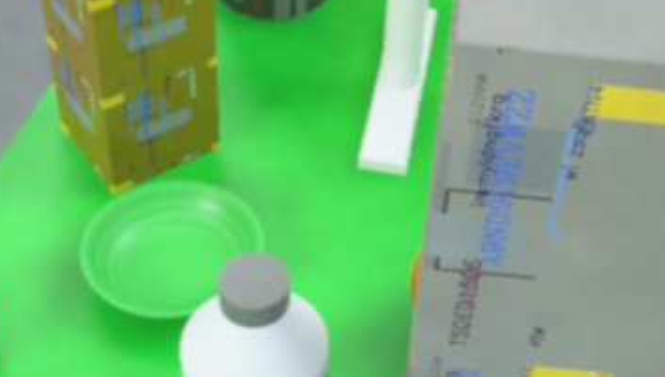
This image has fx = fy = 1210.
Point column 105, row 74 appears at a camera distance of 0.67 metres.
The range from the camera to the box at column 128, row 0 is 0.65 metres.
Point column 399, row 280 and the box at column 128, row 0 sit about 0.22 metres from each other.
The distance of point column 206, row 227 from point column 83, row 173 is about 0.09 metres.
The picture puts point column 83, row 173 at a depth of 0.75 metres.
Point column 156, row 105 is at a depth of 0.71 metres.
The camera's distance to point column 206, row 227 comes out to 0.72 metres.
